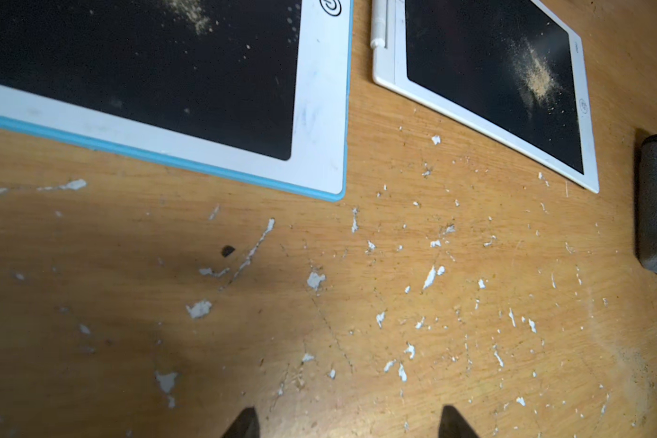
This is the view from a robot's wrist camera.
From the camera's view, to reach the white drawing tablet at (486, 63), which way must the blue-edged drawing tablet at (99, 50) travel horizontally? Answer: right
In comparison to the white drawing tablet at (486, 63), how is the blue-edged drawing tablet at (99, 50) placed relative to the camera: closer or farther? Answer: closer
